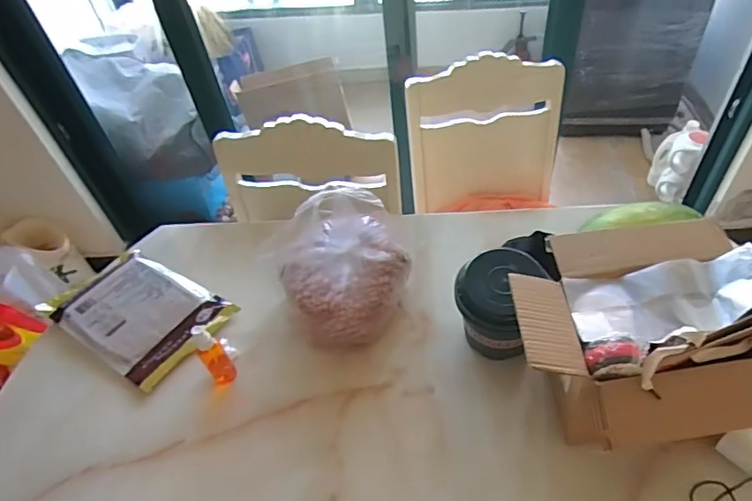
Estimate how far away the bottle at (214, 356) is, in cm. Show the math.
Opposite edges: (195, 326), (230, 383)
Actual size ≈ 10.0 cm
Apparent size = √((230 − 195)² + (383 − 326)²) = 67 px
Focal length ≈ 520 px
Depth = focal length × actual size ÷ apparent size = 520 × 10.0 ÷ 67 = 77.6 cm
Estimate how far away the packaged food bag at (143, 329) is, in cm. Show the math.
Opposite edges: (101, 271), (204, 351)
Actual size ≈ 22.7 cm
Apparent size = √((204 − 101)² + (351 − 271)²) = 130 px
Depth = focal length × actual size ÷ apparent size = 520 × 22.7 ÷ 130 = 90.8 cm
